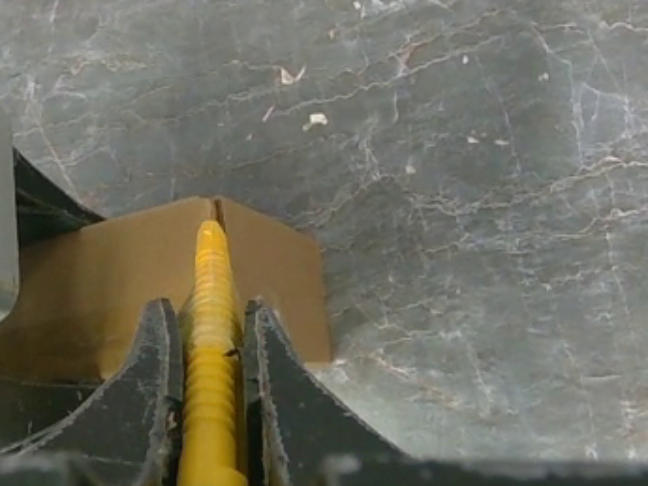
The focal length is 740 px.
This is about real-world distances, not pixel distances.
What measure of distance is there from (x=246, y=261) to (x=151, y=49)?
0.527ft

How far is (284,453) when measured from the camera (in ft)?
0.26

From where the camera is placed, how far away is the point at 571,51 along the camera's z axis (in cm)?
28.5

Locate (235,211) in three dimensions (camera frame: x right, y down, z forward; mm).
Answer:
(-28, -10, 231)

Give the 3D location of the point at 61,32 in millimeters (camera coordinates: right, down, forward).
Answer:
(-136, -109, 364)

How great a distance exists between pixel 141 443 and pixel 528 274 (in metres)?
0.22

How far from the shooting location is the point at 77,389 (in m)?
0.21

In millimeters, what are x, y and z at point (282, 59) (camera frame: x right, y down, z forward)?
(-19, -81, 322)

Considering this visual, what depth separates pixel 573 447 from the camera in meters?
0.27

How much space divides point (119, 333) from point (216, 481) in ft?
0.46

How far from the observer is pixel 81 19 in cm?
36.1

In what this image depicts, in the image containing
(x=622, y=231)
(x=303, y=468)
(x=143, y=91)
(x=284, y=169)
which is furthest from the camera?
(x=143, y=91)

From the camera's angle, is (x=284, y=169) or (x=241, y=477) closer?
(x=241, y=477)

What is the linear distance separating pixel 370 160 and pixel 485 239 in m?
0.06

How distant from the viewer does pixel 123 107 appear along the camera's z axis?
0.34 meters

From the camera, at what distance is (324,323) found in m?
0.29

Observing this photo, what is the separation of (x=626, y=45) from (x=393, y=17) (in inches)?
3.47

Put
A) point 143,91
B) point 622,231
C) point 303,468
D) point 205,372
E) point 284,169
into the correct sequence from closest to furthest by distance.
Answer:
point 303,468 < point 205,372 < point 622,231 < point 284,169 < point 143,91

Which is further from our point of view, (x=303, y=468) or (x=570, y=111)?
(x=570, y=111)

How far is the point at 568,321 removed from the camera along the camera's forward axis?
27.2 cm

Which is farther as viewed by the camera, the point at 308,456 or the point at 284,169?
the point at 284,169

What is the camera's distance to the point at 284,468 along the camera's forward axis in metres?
0.07

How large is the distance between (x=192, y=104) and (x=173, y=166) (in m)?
0.03
